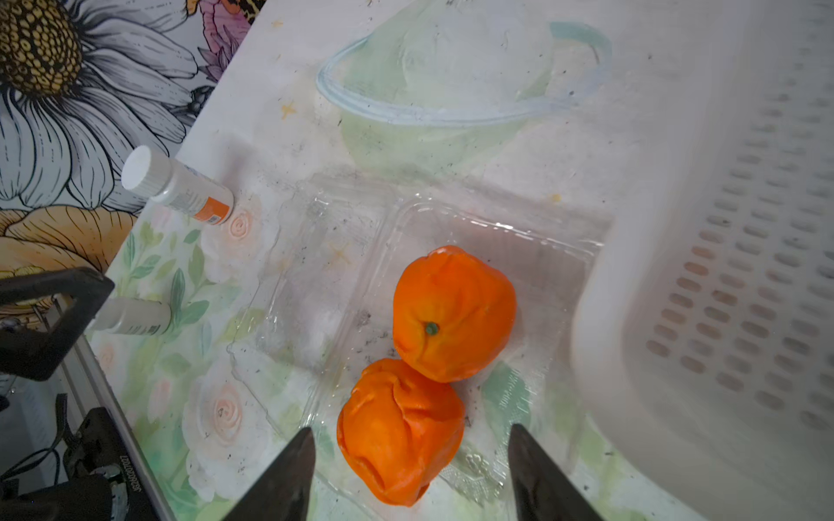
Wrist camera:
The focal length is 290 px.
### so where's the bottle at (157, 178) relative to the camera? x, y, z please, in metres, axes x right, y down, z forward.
(-0.219, -0.076, 0.255)

